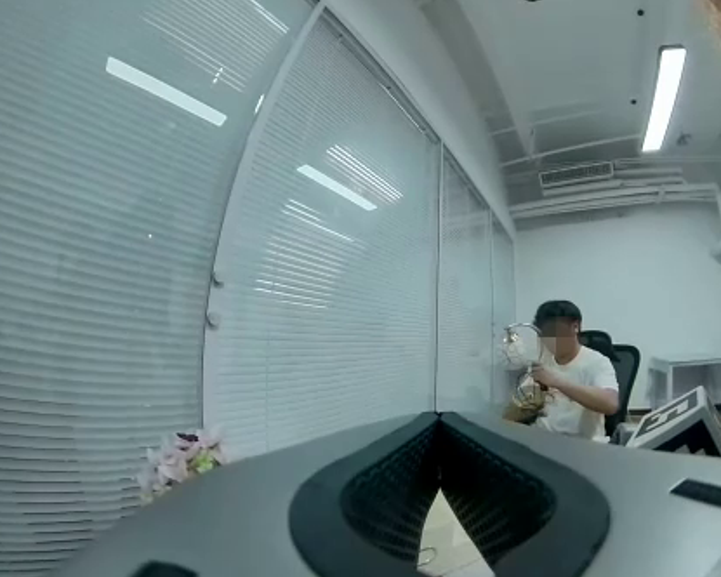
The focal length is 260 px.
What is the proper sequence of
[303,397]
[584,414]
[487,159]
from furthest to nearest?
[487,159] → [584,414] → [303,397]

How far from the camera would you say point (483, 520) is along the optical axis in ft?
0.212

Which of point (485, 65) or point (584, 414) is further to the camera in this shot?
point (485, 65)

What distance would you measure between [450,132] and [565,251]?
247.7 centimetres

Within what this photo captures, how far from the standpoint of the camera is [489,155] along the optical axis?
2.442m

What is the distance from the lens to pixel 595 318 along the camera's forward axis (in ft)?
7.938

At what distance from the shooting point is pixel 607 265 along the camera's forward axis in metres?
2.417

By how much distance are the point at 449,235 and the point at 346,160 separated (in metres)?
0.884

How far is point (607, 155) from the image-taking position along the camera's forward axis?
7.149 feet

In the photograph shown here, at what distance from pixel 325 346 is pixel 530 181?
3631 millimetres

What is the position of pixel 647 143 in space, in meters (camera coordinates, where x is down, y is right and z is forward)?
(-1.405, 2.507, 1.291)

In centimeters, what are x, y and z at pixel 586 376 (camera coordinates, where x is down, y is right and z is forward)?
(41.2, 98.6, 85.9)

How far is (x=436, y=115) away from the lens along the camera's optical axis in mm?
1535

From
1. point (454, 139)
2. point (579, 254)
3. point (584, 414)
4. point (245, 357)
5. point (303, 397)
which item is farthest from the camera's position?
point (579, 254)

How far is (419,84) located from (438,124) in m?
0.291

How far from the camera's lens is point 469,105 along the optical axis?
82.17 inches

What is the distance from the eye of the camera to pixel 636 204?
2214 millimetres

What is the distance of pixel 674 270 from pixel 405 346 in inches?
147.43

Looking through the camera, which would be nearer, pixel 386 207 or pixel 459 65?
pixel 386 207

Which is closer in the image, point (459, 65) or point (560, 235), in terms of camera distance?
point (459, 65)

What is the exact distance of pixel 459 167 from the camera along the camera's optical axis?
180.0 cm

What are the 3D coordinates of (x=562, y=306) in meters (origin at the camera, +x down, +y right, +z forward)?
(0.086, 0.890, 0.945)

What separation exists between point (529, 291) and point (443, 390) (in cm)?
249.1
